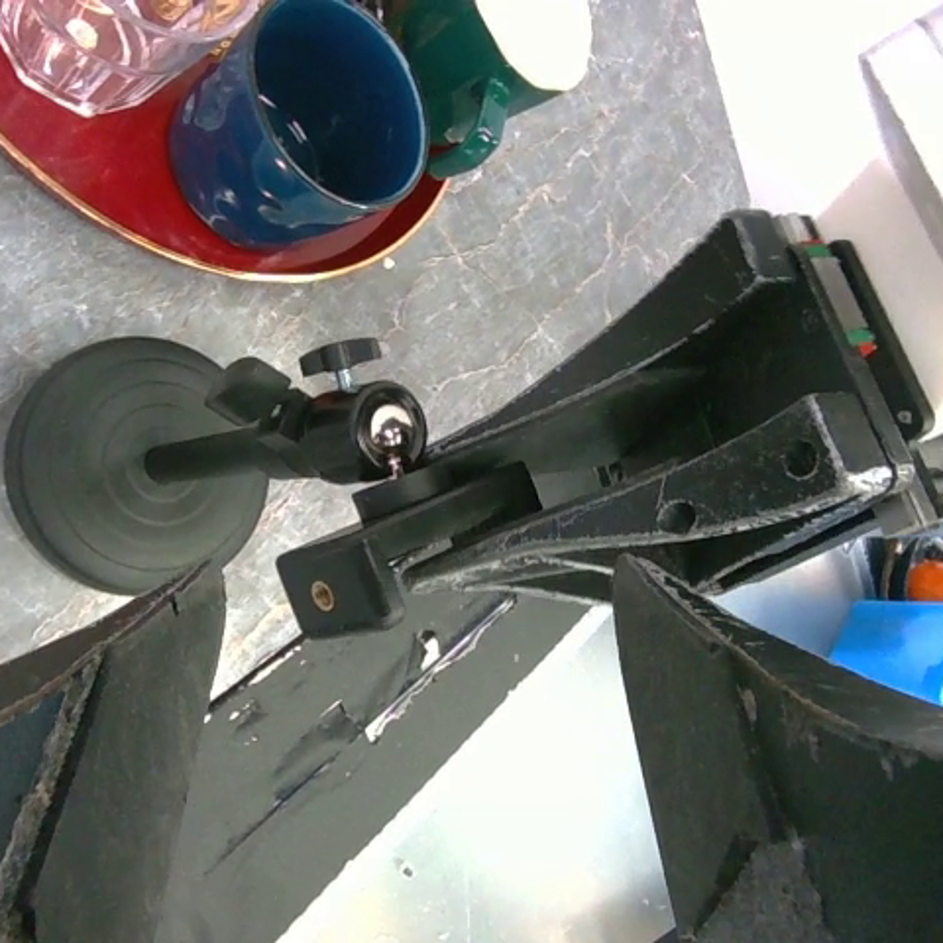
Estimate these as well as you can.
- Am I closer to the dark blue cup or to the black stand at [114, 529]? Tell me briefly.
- The black stand is closer.
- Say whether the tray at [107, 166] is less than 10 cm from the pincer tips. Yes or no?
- no
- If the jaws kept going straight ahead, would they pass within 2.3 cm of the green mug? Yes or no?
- no
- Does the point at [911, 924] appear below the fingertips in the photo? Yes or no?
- Yes.
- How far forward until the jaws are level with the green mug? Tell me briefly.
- 27.9 cm in the pointing direction.
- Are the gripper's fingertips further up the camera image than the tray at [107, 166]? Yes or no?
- No.
